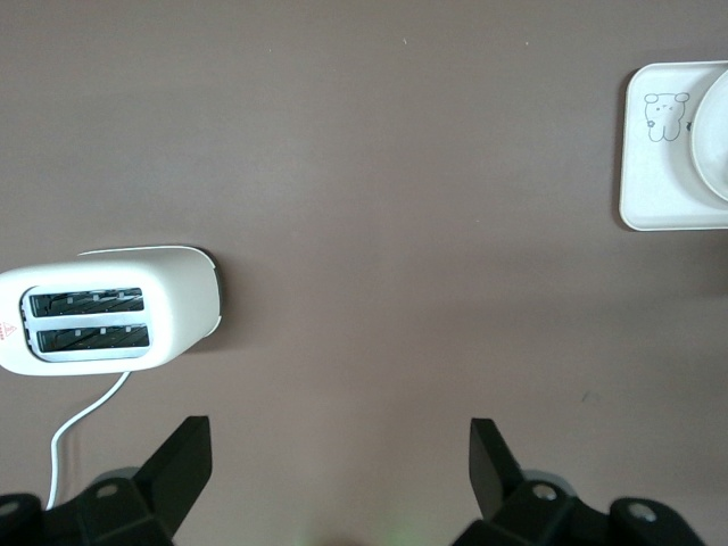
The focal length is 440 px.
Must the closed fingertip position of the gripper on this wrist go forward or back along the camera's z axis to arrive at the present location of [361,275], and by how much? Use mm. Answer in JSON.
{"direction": "forward", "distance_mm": 469}

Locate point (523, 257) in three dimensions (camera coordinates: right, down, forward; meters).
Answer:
(0.223, -0.029, 0.627)

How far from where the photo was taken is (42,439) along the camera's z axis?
0.676 m

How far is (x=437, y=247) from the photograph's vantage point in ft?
2.053

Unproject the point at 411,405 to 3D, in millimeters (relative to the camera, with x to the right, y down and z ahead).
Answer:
(66, 192, 663)

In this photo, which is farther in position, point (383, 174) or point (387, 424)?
point (387, 424)

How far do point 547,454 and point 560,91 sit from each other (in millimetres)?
531

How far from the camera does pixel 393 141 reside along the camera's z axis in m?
0.603

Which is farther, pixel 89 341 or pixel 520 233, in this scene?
pixel 520 233

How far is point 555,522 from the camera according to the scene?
94 millimetres

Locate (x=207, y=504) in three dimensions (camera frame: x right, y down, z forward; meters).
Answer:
(-0.253, 0.359, 0.692)

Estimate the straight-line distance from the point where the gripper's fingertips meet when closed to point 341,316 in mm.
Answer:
479

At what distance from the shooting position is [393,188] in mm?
613

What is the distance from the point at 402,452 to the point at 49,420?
0.544 m

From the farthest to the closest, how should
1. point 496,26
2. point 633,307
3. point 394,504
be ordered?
point 394,504, point 633,307, point 496,26

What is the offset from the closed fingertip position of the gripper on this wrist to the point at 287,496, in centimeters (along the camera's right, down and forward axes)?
(-11.6, 28.1, 52.5)

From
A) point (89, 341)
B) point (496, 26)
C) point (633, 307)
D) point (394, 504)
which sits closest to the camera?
point (89, 341)

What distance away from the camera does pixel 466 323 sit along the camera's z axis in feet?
2.110

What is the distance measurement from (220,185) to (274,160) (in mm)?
85

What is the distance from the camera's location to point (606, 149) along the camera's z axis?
603mm

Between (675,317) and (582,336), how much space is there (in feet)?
0.447

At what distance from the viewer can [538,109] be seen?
0.595 metres

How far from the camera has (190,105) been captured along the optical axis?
597mm

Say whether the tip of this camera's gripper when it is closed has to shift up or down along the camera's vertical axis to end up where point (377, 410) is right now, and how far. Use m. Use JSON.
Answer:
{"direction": "down", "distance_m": 0.137}

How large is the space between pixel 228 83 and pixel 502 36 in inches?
14.65

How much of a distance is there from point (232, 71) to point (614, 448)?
785 millimetres

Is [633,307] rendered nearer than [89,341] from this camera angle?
No
